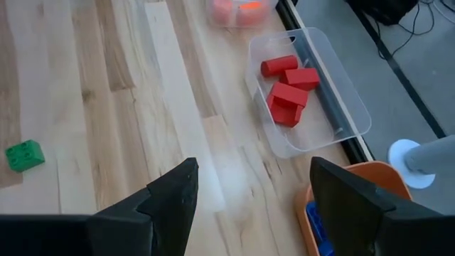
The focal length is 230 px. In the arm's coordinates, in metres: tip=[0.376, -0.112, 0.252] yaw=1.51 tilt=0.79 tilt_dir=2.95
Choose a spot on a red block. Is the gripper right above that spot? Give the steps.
Red block: at (301, 78)
Where the gripper would land: (214, 213)
Error right in the image ≈ 0.141 m
Error up in the image ≈ 0.222 m
Image right, in the arm's axes = (cos(yaw), sin(yaw)) = (cos(1.51), sin(1.51)) = (0.061, 0.998)
Image up, in the arm's axes = (-sin(yaw), cos(yaw)) = (-0.998, 0.061)
Move = error right × image right + error up × image up = 0.141 × (0.061, 0.998) + 0.222 × (-0.998, 0.061) = (-0.213, 0.154) m
New position = tip + move = (0.376, -0.112) + (-0.213, 0.154) = (0.163, 0.042) m
Distance to move = √((-0.213)² + 0.154²) = 0.263 m
Lined up (within 0.02 m)? 0.263 ≥ 0.02, so no
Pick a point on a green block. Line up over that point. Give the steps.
Green block: at (24, 153)
Where the gripper would land: (214, 213)
Error right in the image ≈ -0.262 m
Error up in the image ≈ 0.068 m
Image right, in the arm's axes = (cos(yaw), sin(yaw)) = (cos(1.51), sin(1.51)) = (0.061, 0.998)
Image up, in the arm's axes = (-sin(yaw), cos(yaw)) = (-0.998, 0.061)
Move = error right × image right + error up × image up = -0.262 × (0.061, 0.998) + 0.068 × (-0.998, 0.061) = (-0.084, -0.257) m
New position = tip + move = (0.376, -0.112) + (-0.084, -0.257) = (0.292, -0.369) m
Distance to move = √((-0.084)² + (-0.257)²) = 0.270 m
Already lined up (within 0.02 m)? 0.270 ≥ 0.02, so no
